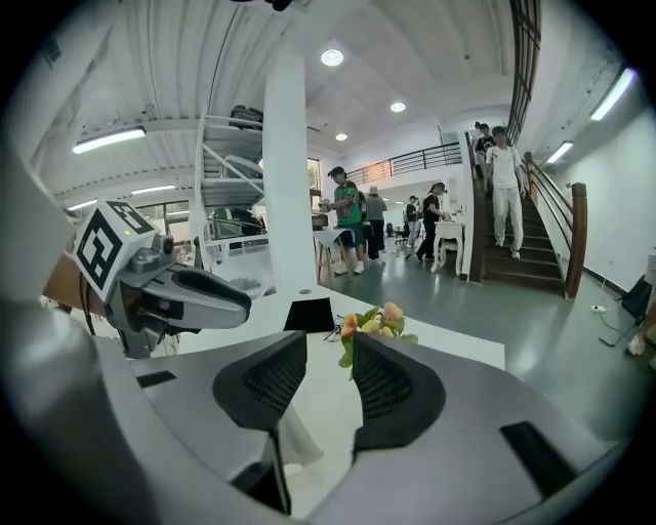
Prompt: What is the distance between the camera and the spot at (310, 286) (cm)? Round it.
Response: about 76 centimetres

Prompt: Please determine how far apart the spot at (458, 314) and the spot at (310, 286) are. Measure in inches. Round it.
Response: about 52 inches

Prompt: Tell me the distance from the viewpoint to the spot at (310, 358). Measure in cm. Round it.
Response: about 31 centimetres

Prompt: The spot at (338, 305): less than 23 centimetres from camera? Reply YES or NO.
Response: NO

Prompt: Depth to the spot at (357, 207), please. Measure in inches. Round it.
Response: about 83 inches

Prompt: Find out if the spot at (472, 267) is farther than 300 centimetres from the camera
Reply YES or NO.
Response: NO

